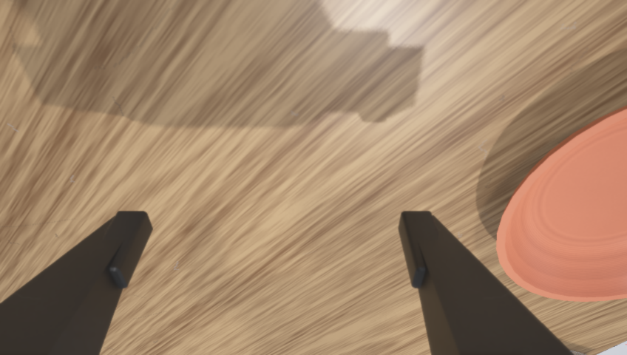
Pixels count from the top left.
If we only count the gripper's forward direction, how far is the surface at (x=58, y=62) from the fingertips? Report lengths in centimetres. Approx. 4.1 centimetres.
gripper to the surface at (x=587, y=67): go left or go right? Right.
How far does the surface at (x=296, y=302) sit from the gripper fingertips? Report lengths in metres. Approx. 0.105 metres.
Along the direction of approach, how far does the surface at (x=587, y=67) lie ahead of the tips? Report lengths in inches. Approx. 1.6 inches.
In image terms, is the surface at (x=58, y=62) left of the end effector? Yes.
